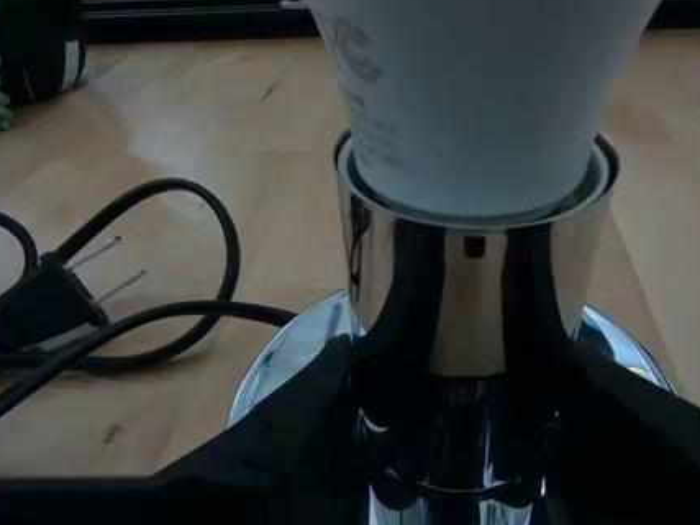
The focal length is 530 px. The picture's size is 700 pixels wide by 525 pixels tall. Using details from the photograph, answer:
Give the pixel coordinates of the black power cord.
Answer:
(59,328)

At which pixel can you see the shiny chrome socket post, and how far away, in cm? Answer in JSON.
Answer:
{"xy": [472, 328], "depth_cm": 7.6}

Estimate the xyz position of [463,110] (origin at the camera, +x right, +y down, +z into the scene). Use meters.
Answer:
(0.013, -0.017, 0.059)

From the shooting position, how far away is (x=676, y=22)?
0.390m

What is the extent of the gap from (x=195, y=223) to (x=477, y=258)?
171mm

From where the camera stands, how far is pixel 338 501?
0.081 m

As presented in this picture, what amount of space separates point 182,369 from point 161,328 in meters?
0.020

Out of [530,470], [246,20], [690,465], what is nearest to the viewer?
[690,465]

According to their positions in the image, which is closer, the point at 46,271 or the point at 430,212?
the point at 430,212

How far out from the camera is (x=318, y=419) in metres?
0.071

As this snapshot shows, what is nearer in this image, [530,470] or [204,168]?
[530,470]

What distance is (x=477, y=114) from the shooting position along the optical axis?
0.059 m

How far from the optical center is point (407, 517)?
0.309ft

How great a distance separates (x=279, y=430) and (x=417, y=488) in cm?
3.7

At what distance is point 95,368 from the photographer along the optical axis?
166mm

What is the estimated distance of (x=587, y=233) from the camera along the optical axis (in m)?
0.072

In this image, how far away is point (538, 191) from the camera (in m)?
0.068

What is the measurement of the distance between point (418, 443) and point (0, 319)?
0.457ft

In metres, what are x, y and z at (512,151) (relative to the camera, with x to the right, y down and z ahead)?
(0.020, -0.013, 0.063)
